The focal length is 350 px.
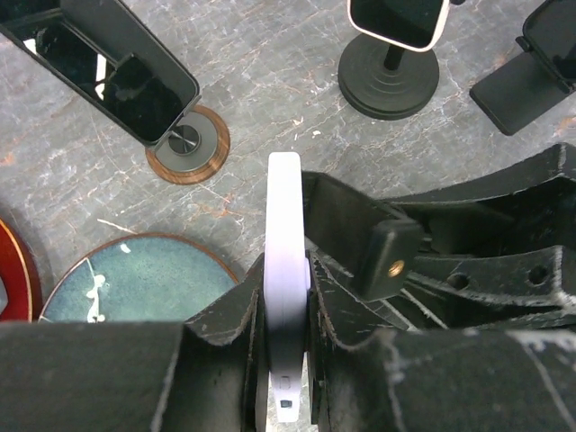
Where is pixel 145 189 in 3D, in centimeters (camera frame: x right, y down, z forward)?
(-16.1, -3.1, 38.4)

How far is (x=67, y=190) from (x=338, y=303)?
1.308 feet

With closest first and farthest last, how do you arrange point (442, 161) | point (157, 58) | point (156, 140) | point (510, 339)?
point (510, 339), point (157, 58), point (156, 140), point (442, 161)

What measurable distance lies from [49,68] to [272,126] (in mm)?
209

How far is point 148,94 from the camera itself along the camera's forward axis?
297mm

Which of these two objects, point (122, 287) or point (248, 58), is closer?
point (122, 287)

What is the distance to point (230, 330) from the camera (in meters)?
0.07

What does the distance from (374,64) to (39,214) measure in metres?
0.40

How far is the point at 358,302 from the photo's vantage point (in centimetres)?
9.3

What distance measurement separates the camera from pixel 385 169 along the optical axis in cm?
38.1

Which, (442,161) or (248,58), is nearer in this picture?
(442,161)

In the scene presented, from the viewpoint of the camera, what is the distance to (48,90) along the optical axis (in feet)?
1.35

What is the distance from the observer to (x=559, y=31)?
1.001ft

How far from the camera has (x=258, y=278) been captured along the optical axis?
4.39 inches

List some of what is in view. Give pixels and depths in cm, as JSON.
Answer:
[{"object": "phone", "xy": [286, 243], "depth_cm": 10.9}, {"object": "stand", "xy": [389, 88], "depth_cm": 38.1}, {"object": "blue-green plate", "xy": [144, 279], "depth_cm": 35.3}]

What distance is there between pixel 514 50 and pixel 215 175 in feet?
1.22

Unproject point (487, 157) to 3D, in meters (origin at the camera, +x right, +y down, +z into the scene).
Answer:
(0.211, -0.066, 0.380)

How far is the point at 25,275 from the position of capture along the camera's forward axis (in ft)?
1.12
